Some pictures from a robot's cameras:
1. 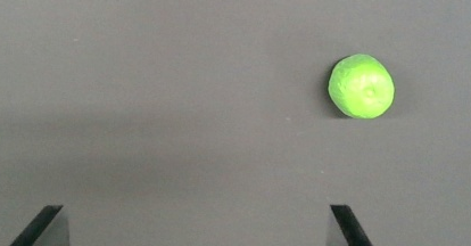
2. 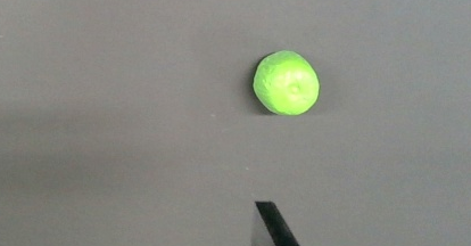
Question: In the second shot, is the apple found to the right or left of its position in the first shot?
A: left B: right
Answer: A

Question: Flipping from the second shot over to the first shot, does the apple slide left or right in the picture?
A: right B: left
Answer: A

